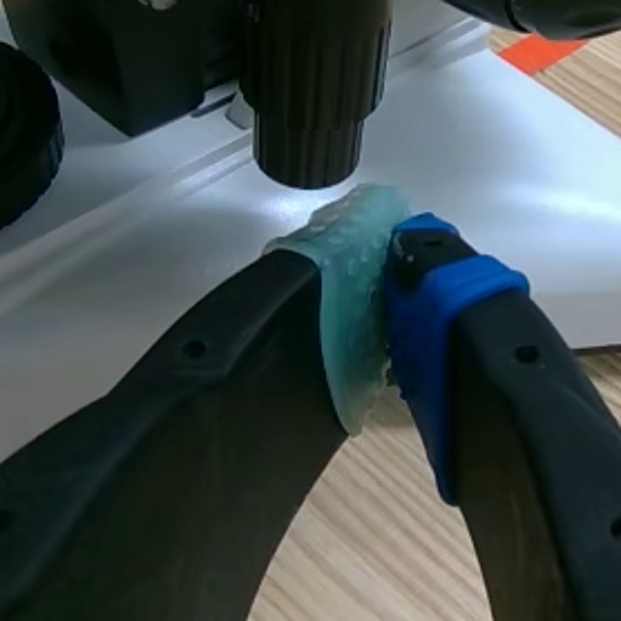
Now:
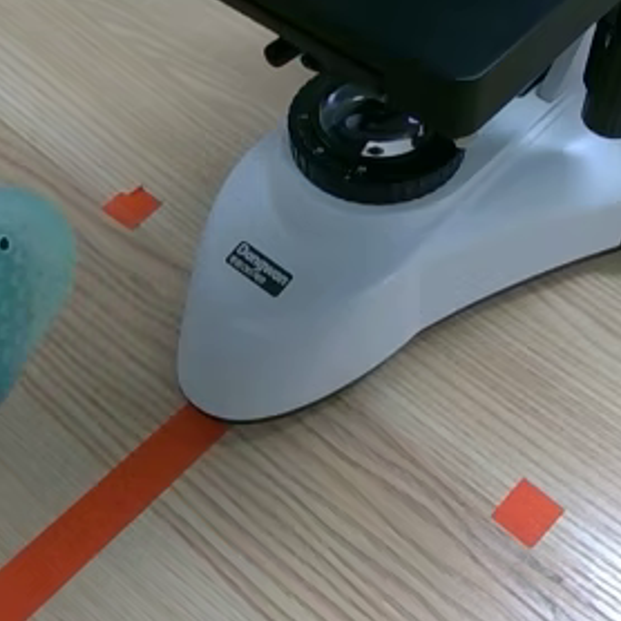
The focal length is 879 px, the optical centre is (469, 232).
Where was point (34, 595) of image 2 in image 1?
out of view
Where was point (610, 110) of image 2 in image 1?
[282, 132]
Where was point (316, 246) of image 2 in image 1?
out of view
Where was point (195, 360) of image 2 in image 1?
out of view
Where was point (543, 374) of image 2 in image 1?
hidden
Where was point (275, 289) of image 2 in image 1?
out of view
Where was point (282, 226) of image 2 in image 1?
out of view
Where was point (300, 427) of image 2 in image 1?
out of view
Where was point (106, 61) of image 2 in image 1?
out of view
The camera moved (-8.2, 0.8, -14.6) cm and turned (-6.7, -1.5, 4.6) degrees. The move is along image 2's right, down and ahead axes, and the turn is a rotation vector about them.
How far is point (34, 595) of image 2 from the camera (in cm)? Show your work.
In image 1: out of view, so can't triangulate
Depth by eye: about 28.3 cm
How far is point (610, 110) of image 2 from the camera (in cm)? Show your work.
In image 1: (282, 132)
Lens distortion: small
Corrected for the turn = (282, 132) rotated by (6.7, 1.5, -4.6) degrees = (291, 42)
Parallax in x = 291 - 610 = -319 px
Pixels from centre = 291 - 469 = -178 px
Depth = (focal length * move right - pixels from centre * move ahead) / parallax = (879 * (-8.2) - (-178) * (-14.6)) / (-319) = (-7207.8 - 2598.8) / (-319) = -9806.6 / (-319) = 30.7 cm
